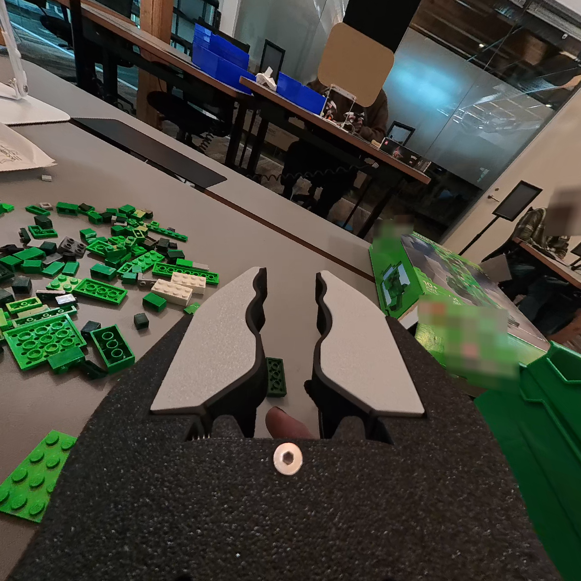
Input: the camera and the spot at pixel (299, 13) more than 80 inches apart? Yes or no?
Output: yes
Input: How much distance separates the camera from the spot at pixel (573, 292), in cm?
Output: Depth: 168.5 centimeters.
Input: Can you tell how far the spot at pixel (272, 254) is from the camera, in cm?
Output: Looks like 36.2 centimeters.
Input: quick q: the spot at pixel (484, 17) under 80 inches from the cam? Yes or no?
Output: no
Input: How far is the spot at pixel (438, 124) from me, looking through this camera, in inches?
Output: Maybe 118.7 inches.
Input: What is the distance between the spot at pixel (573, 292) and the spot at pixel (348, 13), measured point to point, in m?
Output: Close to 2.198 meters.
